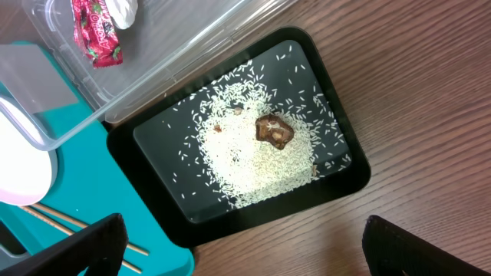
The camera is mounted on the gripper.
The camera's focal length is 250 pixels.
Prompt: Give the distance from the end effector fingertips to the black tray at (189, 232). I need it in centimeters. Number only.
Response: 29.5

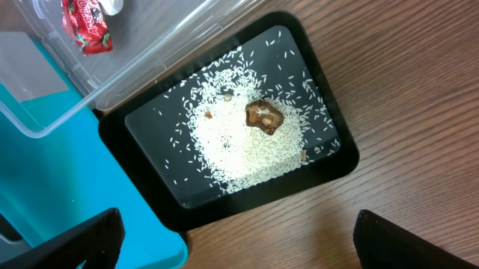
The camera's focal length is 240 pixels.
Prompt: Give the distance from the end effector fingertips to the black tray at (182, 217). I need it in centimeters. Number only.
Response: 29.1

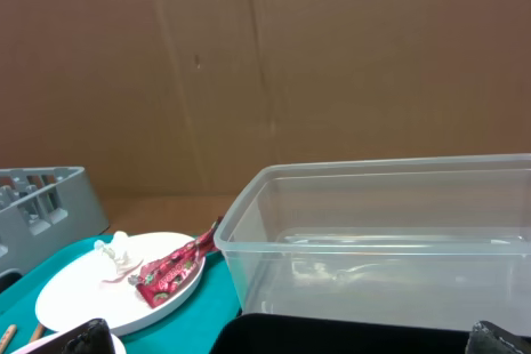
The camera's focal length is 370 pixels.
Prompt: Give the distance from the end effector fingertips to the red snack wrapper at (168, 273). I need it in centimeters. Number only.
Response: 34.2

